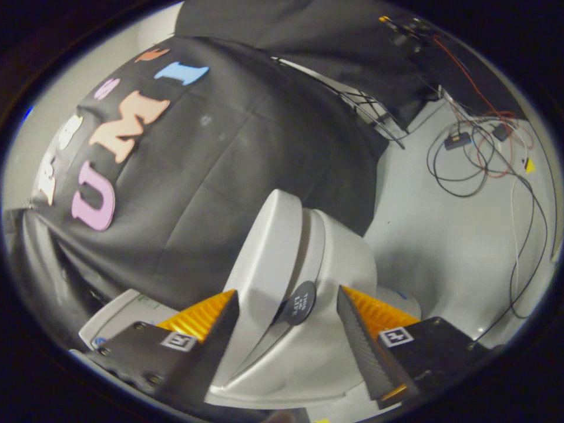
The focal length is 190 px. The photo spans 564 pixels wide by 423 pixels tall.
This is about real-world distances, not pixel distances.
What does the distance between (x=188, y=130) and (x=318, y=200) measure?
61.5 centimetres

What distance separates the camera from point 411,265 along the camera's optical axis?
47.1cm

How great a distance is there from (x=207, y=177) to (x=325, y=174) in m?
0.453

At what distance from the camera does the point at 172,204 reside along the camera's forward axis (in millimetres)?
629

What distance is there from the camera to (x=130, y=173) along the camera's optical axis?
0.587 m

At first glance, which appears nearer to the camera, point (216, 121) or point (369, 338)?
point (369, 338)

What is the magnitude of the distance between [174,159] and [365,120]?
3.367 feet

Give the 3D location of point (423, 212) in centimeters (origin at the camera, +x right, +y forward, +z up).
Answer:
(48.2, 52.9, 0.0)

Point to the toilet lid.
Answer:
[267, 247]

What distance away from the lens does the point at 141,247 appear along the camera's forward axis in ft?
1.983

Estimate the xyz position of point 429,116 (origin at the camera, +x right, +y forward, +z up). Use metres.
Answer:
(0.768, 0.669, 0.594)

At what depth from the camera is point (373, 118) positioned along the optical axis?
0.849 meters

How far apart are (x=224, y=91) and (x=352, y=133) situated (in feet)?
2.049

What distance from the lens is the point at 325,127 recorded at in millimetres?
748

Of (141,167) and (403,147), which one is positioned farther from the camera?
(403,147)

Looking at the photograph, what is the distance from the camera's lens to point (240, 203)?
0.677 metres

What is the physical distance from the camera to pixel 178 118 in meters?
0.624

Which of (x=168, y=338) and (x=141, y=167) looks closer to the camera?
(x=168, y=338)
